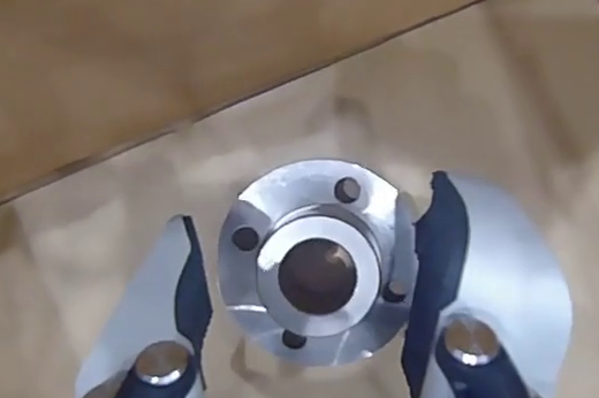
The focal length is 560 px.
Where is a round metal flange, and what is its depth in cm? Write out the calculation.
Position in the image: (316, 276)
Opposite edges: (316, 159), (316, 365)
Span in pixels = 365 − 159 = 206 px
True span ≈ 5.4 cm
Distance from the camera = focal length × true span / span in pixels = 560 × 5.4 / 206 = 14.7 cm
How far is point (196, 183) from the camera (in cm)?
15.5
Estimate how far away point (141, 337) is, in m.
0.10
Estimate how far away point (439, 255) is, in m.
0.10
